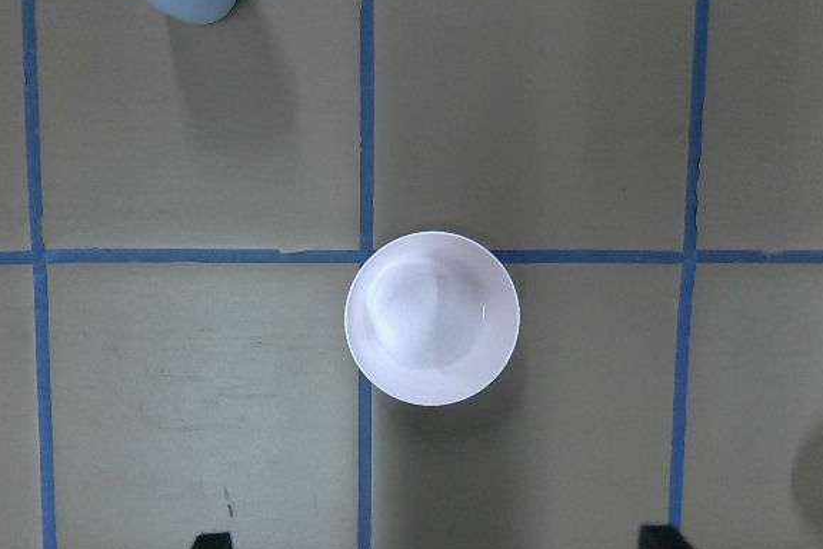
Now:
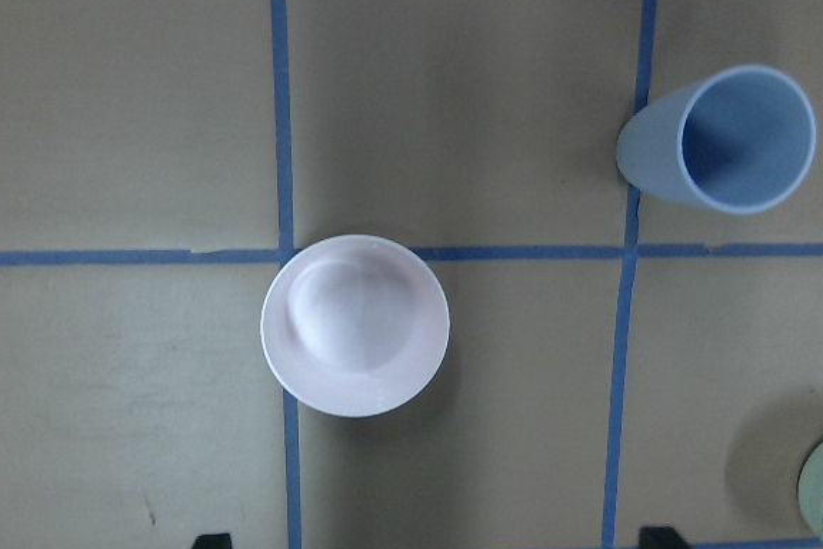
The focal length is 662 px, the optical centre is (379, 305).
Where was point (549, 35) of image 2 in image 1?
[608, 58]
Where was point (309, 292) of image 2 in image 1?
[386, 290]
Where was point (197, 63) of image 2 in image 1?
[293, 84]
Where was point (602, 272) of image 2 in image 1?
[663, 276]
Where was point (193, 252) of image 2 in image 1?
[282, 252]
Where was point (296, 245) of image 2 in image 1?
[375, 246]
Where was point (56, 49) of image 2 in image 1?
[171, 72]
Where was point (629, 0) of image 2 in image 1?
[681, 28]
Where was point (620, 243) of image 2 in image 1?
[680, 249]
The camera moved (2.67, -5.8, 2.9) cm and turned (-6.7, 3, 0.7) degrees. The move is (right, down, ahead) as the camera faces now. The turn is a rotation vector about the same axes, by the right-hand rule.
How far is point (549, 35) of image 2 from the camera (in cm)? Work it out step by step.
In image 1: (608, 58)
Lens distortion: small
Corrected for the turn = (608, 58) rotated by (6.7, -3, -0.7) degrees = (577, -32)
Disparity in y = -32 − 35 = -67 px
Pixels from centre = -32 − 305 = -337 px
Depth = (focal length × move down − pixels from centre × move ahead) ÷ disparity = (662 × (-5.8) − (-337) × 2.9) ÷ (-67) = (-3839.6 − (-977.3)) ÷ (-67) = -2862.3 ÷ (-67) = 42.7 cm
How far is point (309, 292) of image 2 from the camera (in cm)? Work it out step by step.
In image 1: (386, 290)
Lens distortion: small
Corrected for the turn = (386, 290) rotated by (6.7, -3, -0.7) degrees = (351, 212)
Disparity in y = 212 − 292 = -80 px
Pixels from centre = 212 − 305 = -93 px
Depth = (focal length × move down − pixels from centre × move ahead) ÷ disparity = (662 × (-5.8) − (-93) × 2.9) ÷ (-80) = (-3839.6 − (-269.7)) ÷ (-80) = -3569.9 ÷ (-80) = 44.6 cm
